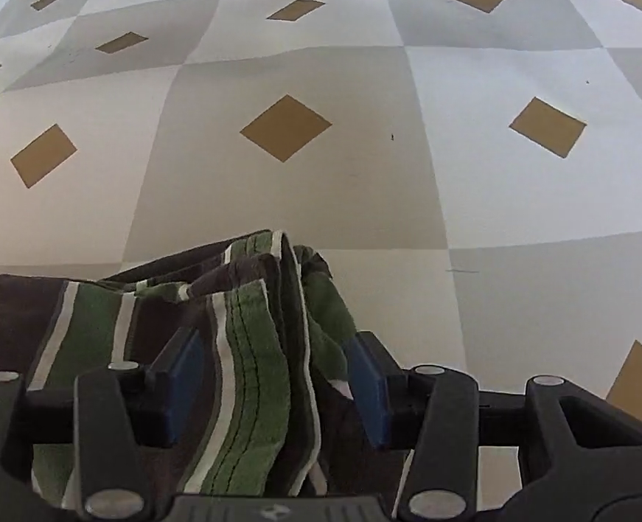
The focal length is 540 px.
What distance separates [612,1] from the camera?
1.403ft

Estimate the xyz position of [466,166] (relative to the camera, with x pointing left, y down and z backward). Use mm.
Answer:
(-84, -52, -305)

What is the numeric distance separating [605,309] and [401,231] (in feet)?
0.364

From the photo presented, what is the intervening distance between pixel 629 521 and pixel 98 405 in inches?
3.07

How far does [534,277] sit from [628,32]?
0.293 m

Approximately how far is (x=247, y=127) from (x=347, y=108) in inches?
2.50

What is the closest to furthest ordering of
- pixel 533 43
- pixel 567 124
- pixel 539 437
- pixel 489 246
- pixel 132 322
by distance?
pixel 539 437, pixel 132 322, pixel 489 246, pixel 567 124, pixel 533 43

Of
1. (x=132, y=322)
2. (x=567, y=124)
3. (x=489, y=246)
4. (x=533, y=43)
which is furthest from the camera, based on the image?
(x=533, y=43)

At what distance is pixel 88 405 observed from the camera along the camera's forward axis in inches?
3.18

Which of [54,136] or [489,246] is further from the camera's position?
[54,136]

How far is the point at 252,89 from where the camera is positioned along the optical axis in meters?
0.354

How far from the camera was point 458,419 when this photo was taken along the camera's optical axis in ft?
0.270

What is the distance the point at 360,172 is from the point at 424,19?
197 mm

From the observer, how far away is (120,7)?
528mm

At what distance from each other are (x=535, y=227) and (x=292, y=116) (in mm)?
160

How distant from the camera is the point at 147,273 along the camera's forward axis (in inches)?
9.65

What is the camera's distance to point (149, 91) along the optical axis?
36.2cm

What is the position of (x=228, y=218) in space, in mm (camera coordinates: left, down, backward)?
(49, -22, -288)

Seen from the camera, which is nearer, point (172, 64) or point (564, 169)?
point (564, 169)

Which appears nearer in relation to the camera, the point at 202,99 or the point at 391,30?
the point at 202,99

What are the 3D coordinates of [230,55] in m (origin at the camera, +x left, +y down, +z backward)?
(0.068, -0.158, -0.399)

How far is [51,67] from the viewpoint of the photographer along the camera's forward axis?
1.458 ft

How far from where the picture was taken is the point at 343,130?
1.059ft
